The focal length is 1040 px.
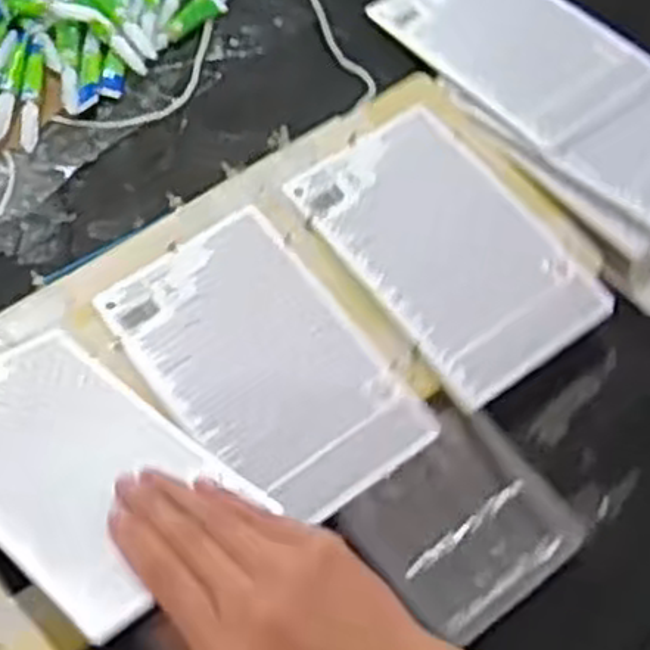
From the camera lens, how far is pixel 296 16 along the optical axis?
0.714m

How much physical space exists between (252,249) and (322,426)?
10.8 cm

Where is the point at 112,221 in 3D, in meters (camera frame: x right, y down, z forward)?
(-0.132, -0.064, 0.636)

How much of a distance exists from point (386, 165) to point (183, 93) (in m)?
0.148

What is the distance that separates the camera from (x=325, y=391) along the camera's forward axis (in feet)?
1.896

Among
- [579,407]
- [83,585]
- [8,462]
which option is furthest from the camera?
[579,407]

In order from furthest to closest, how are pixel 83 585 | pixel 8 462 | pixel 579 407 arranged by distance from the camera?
1. pixel 579 407
2. pixel 8 462
3. pixel 83 585

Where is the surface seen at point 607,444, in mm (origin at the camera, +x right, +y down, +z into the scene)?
(158, 66, 643)

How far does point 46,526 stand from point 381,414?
0.202 m

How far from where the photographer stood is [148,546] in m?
0.440

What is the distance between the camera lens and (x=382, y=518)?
0.584 meters

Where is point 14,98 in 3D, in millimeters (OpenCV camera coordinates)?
(-199, -145, 635)

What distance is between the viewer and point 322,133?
645mm

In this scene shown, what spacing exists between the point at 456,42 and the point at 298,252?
8.73 inches

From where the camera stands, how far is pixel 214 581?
423mm

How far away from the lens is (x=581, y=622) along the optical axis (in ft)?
2.002

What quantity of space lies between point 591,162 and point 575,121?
0.104 feet

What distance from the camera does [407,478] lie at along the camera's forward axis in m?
0.591

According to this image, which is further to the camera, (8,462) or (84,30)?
(84,30)

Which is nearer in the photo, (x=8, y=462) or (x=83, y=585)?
(x=83, y=585)

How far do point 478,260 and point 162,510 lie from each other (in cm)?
26.5

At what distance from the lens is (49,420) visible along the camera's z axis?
1.657 ft
